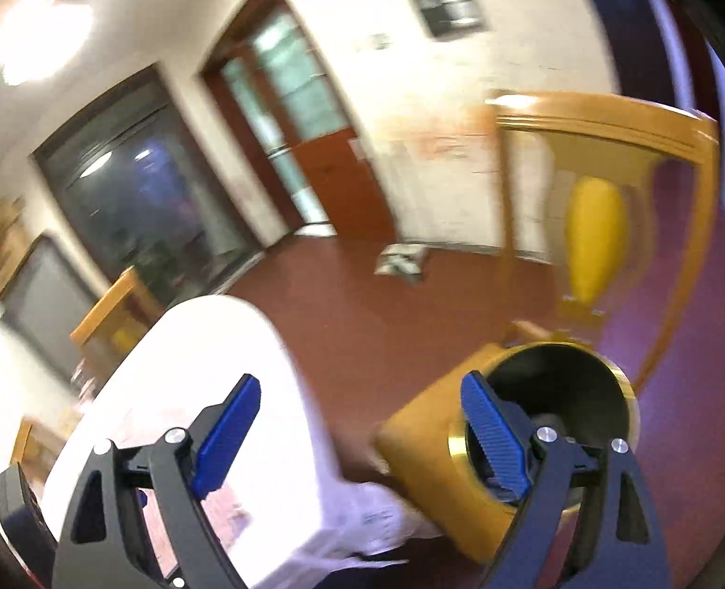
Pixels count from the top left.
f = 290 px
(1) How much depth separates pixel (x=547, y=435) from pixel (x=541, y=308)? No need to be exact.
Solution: 1.1 metres
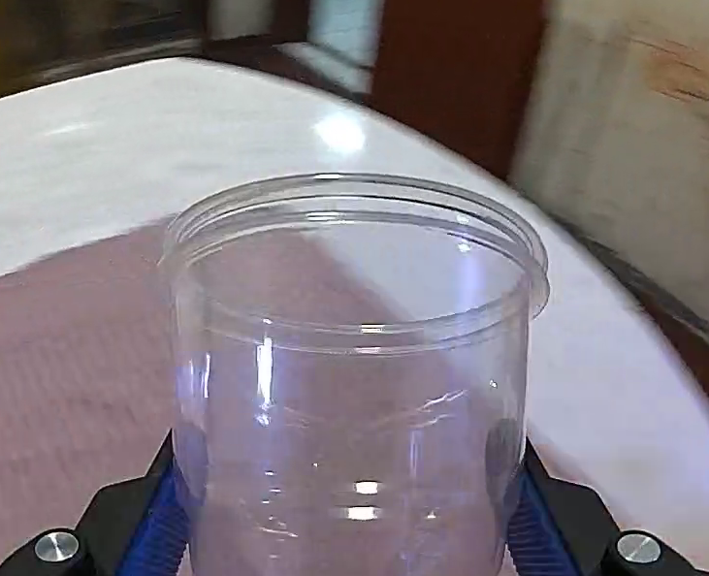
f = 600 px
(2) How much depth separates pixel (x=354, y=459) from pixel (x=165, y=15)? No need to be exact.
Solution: 2.6 metres
